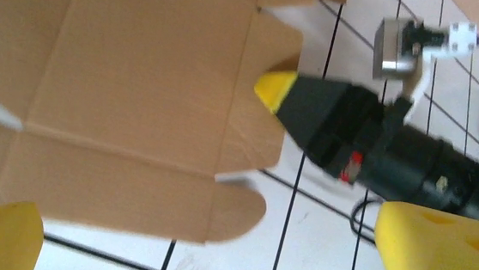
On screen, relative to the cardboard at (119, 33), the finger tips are lower.
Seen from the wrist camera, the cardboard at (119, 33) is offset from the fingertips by 63 mm left.
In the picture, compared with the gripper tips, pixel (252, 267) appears lower.
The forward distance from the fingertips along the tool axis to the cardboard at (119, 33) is 171 mm.
